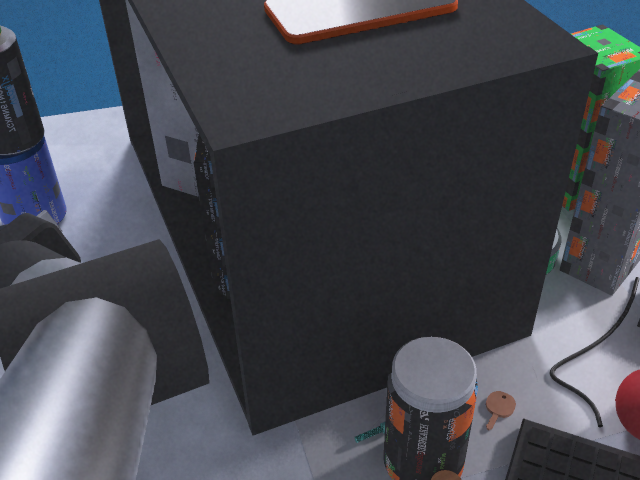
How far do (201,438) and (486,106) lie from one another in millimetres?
382

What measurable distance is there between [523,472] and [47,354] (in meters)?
0.442

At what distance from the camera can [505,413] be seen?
722 mm

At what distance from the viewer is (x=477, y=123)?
1.901ft

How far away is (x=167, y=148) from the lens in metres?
0.918

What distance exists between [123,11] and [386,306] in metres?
0.502

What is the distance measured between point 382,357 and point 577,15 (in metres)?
2.359

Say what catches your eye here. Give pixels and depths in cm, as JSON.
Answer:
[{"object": "jar", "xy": [429, 409], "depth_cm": 58.8}]

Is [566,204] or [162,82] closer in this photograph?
[162,82]

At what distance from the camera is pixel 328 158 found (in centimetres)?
54.5

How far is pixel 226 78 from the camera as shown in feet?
1.867

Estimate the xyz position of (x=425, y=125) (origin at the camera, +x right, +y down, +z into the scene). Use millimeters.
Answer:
(74, -80, 561)

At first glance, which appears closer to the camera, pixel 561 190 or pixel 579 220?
pixel 561 190

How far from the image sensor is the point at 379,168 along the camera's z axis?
0.569 m

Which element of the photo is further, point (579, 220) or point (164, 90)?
point (164, 90)

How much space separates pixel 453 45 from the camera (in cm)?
59.7

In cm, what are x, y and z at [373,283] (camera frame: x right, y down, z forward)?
(4.3, 3.5, 64.7)

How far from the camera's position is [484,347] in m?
0.774
